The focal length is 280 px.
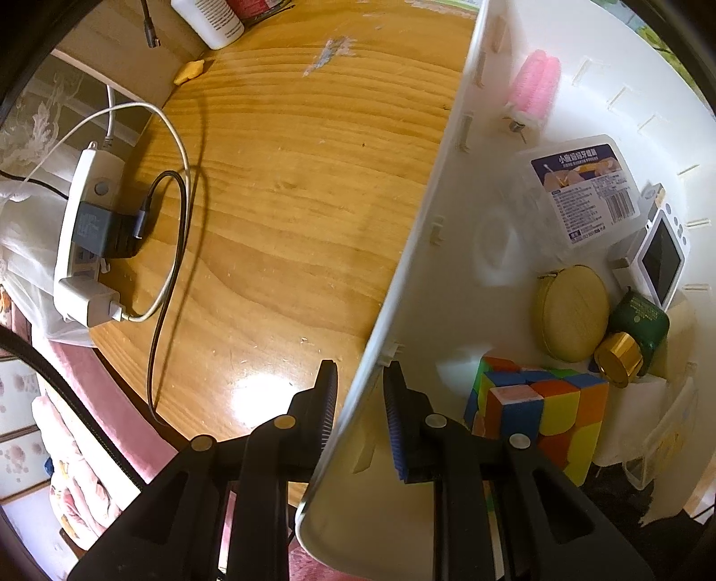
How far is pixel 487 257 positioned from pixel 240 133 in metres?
0.242

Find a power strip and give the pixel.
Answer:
(66, 237)

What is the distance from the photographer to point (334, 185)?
0.197 metres

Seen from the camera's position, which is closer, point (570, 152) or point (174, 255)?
point (570, 152)

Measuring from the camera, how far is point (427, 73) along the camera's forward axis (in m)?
0.183

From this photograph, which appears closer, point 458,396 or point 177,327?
point 458,396

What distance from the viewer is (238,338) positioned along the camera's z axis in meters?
0.210

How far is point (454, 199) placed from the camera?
0.183 m

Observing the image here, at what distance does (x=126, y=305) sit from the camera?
0.784 ft

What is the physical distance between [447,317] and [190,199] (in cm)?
25.0

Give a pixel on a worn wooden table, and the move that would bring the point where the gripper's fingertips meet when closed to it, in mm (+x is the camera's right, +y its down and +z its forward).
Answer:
(287, 188), offset (-56, -122, 73)

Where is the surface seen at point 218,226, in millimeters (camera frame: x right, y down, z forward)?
(-123, -63, 214)

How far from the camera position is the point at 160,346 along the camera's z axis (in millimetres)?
227

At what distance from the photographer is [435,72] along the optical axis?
182 millimetres

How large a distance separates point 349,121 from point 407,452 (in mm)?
229

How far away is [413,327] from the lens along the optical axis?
0.611ft

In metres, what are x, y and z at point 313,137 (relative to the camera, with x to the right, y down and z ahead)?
(-0.037, -0.133, 0.200)

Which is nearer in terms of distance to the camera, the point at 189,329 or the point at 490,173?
the point at 490,173

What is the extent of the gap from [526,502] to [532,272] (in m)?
0.166
